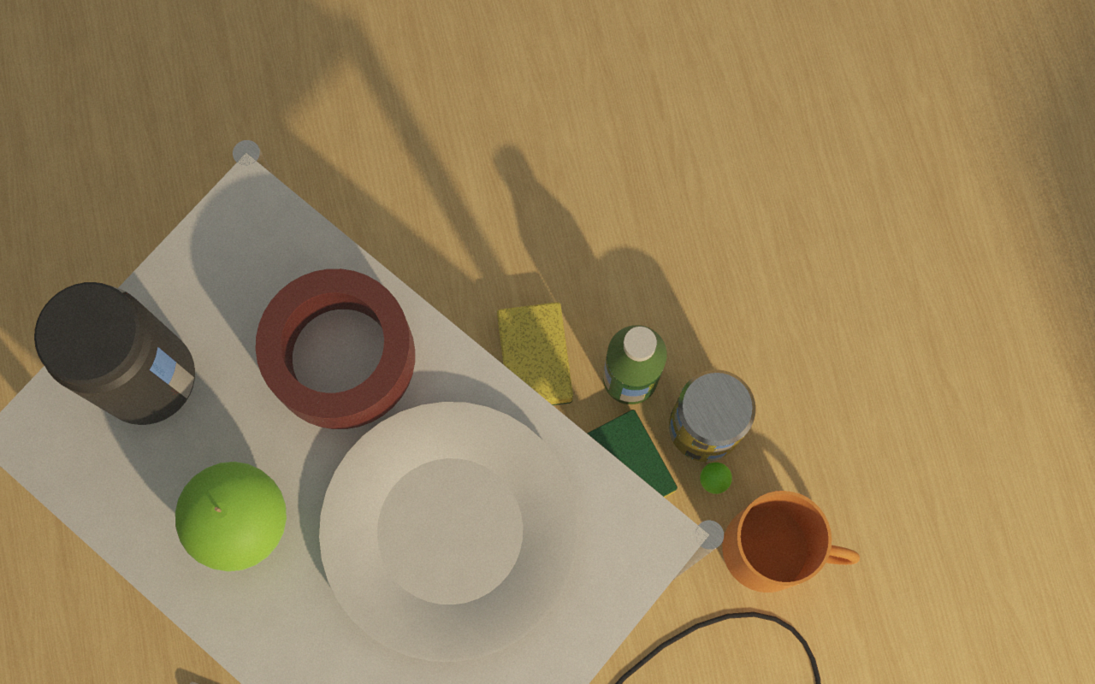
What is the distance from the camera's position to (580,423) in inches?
55.89

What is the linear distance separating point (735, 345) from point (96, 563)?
2.247 feet

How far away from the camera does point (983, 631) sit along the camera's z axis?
1.371m

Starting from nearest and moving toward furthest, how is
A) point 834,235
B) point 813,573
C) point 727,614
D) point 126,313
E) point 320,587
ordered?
point 126,313 < point 320,587 < point 813,573 < point 727,614 < point 834,235

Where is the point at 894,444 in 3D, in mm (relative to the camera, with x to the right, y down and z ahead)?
(355, 105, 1415)

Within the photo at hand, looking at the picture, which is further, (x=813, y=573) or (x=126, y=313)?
(x=813, y=573)

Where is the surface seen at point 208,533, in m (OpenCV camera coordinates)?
(-0.236, 0.133, 0.964)

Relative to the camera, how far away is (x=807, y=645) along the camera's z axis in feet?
4.472

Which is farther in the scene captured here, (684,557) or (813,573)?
(813,573)

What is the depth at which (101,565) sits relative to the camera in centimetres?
138.6

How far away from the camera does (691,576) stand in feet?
4.539

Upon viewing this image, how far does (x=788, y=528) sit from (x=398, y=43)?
0.669 meters

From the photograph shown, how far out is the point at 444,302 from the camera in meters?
1.450

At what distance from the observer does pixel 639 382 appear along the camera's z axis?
4.324ft

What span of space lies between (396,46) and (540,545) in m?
0.705

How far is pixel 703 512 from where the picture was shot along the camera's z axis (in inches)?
55.06

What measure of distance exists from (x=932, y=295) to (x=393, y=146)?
593 mm
